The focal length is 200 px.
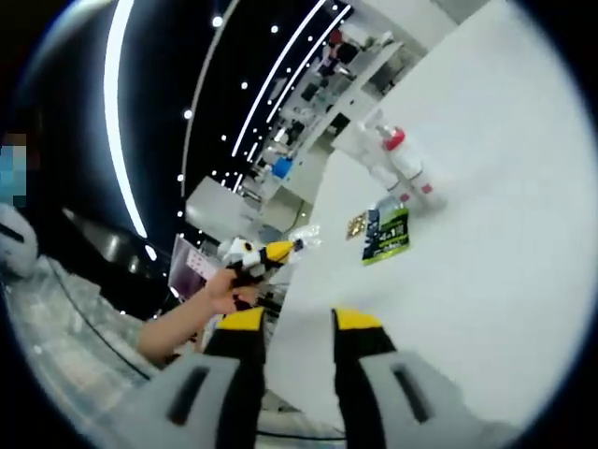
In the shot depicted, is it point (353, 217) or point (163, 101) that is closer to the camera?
point (353, 217)

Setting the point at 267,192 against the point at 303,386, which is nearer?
the point at 303,386

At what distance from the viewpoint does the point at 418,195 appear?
0.260 m

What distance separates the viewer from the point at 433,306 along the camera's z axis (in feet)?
0.614

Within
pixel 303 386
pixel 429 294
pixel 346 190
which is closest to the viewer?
pixel 429 294

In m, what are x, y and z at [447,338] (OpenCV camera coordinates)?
(0.166, 0.130, 0.143)

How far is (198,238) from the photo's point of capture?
5.010m

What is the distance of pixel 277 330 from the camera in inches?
20.95

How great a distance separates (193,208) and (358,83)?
4.285m

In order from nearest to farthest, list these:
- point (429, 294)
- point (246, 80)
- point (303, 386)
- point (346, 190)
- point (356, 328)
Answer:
point (356, 328)
point (429, 294)
point (303, 386)
point (346, 190)
point (246, 80)

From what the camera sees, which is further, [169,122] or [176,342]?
[169,122]

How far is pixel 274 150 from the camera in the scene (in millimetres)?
4785

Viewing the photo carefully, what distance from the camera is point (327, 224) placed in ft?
2.115

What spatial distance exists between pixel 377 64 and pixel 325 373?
2759mm

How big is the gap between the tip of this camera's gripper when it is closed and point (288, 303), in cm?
49.0

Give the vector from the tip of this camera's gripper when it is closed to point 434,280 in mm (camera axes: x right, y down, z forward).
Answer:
(169, 21, 79)

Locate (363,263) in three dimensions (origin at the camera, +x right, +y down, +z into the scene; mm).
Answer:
(126, 80, 367)

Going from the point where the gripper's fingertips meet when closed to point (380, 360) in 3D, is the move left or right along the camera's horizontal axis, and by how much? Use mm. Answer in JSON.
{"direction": "right", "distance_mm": 18}

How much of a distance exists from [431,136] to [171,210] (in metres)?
5.049

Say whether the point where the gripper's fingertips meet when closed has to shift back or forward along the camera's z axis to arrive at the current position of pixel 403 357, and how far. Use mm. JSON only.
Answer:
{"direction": "back", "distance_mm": 78}

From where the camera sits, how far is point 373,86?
7.595 feet

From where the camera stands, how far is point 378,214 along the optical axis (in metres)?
0.401

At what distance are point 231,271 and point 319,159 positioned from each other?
2.573m

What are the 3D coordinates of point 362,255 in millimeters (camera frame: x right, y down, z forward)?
(130, 69, 389)

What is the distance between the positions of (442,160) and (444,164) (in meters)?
0.013

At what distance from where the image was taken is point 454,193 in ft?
0.768

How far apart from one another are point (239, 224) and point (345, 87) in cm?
387.0
